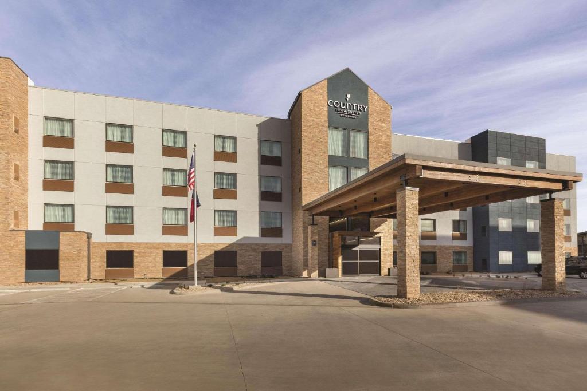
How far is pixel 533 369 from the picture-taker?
7723 millimetres

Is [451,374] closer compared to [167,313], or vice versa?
[451,374]

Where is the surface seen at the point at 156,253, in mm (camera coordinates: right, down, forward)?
(-12395, 5227, 32125)

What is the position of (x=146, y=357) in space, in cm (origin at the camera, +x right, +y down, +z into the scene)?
(-358, 395, 866)

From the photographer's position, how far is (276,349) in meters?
9.31

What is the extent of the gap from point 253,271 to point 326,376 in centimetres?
2764

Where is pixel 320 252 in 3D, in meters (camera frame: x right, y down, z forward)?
(2.44, 5.14, 31.89)

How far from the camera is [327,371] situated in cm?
762

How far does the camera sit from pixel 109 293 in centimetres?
2161

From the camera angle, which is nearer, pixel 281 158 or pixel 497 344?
pixel 497 344

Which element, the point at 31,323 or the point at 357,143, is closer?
the point at 31,323

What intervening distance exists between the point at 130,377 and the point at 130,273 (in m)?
26.6

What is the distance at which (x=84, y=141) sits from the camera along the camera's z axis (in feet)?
102

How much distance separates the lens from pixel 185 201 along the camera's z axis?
33.5 meters

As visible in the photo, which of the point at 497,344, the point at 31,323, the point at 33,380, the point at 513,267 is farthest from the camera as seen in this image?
the point at 513,267

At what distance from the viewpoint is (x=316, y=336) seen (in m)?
10.7

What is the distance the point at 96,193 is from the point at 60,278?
7.52m

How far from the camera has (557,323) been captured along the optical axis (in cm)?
1248

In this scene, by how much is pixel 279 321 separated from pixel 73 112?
93.5 ft

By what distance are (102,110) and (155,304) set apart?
22.0 m

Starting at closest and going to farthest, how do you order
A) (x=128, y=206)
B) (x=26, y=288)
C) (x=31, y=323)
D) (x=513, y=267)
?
1. (x=31, y=323)
2. (x=26, y=288)
3. (x=128, y=206)
4. (x=513, y=267)

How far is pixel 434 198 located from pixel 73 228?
96.7 feet

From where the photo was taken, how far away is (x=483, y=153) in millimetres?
42219
